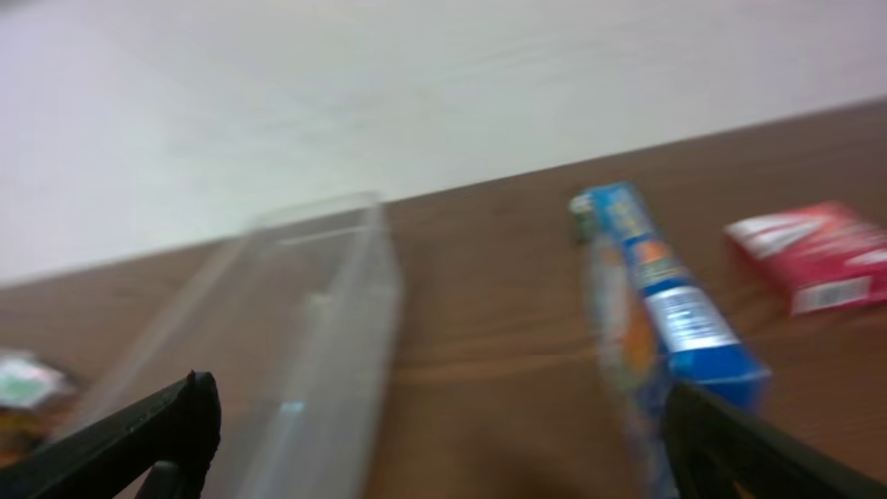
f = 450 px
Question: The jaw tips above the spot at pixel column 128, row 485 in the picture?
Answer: Yes.

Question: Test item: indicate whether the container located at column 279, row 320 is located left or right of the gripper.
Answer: Left.

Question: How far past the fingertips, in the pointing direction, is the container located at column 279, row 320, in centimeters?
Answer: Roughly 28.2 centimeters ahead of the tips.

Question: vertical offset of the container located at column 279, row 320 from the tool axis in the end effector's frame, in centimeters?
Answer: Shift 16.6 centimeters down.

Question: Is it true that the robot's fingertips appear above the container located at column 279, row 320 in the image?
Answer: No.

